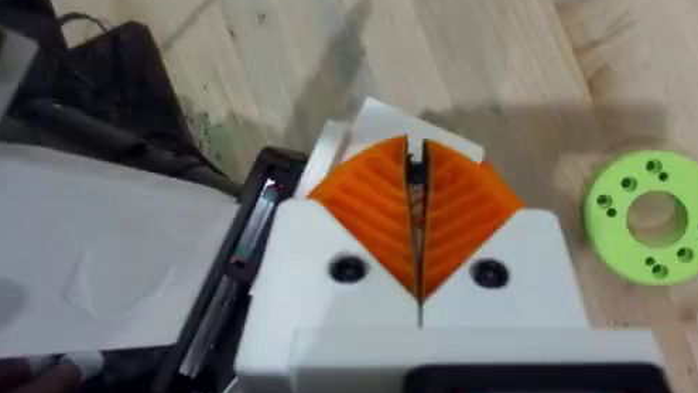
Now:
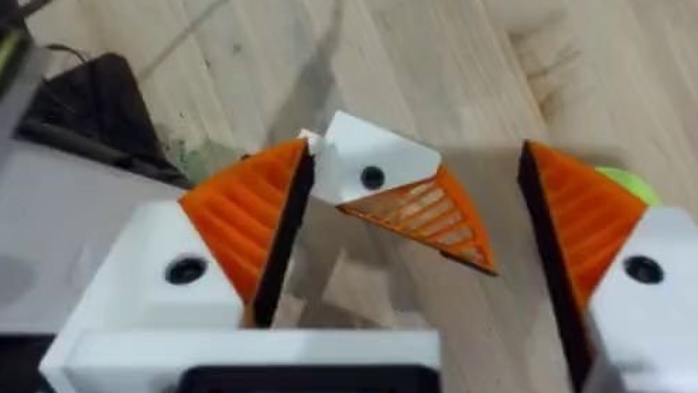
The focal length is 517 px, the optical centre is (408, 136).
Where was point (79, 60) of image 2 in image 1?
[100, 28]
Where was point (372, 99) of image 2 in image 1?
[404, 73]
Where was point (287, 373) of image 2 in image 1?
on the gripper
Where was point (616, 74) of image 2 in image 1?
[675, 48]
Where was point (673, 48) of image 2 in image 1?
out of view
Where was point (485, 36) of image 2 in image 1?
[529, 4]
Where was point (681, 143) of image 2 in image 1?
out of view
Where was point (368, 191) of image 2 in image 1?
moved
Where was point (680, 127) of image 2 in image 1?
out of view
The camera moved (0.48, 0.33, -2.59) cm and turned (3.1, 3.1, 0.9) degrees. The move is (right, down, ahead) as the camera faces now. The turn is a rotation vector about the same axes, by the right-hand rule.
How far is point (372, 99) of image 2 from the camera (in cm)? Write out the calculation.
In image 1: (404, 73)
Lens distortion: small
Without the rotation = (404, 73) rotated by (-3.1, -3.1, -0.9) degrees = (375, 101)
Parallax in x = 375 - 372 = 3 px, too small to triangulate
Depth by eye ≈ 40.0 cm
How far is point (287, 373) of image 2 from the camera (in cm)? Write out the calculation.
In image 1: it moves with the camera, so can't triangulate
Depth by eye ≈ 9.0 cm
